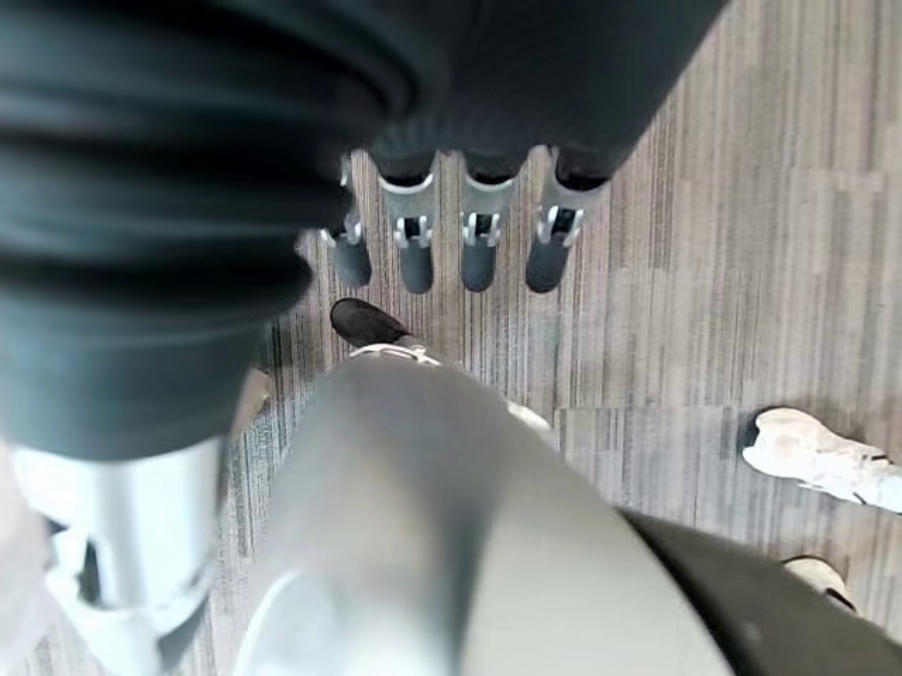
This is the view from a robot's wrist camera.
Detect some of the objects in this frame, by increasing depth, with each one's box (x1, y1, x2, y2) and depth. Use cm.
1. black shoe: [330, 297, 410, 348]; 58.3 cm
2. white sneaker: [743, 408, 902, 513]; 59.8 cm

